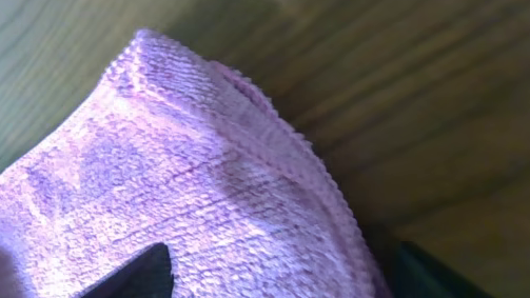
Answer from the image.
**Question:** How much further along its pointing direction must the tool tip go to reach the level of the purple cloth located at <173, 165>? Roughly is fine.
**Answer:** ~3cm

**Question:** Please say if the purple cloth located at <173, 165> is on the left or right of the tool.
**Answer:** Left

